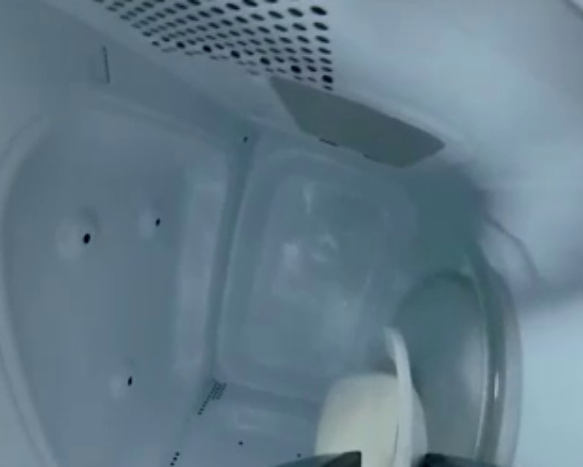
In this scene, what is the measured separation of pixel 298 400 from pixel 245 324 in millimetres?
116

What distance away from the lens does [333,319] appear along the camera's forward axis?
31.0 centimetres

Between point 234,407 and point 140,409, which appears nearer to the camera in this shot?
point 140,409

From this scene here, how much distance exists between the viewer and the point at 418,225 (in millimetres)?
246

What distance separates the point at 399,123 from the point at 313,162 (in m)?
0.17

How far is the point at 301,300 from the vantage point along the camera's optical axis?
0.31 meters

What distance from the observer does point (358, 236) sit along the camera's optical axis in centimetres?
28.7

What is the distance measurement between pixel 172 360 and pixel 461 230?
27.8 centimetres

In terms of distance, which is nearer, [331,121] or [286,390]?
[331,121]

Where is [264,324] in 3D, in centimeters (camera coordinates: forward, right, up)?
(32.4, -3.4, -10.1)

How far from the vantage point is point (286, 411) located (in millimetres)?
307

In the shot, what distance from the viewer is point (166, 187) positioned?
0.706ft

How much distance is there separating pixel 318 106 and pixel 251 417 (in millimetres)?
315

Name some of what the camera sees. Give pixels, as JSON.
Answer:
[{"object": "dish", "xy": [365, 430]}]

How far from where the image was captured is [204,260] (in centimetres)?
28.8

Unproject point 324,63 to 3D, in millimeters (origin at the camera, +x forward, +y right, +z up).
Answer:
(84, 7, 50)

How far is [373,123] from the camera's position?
0.398 ft
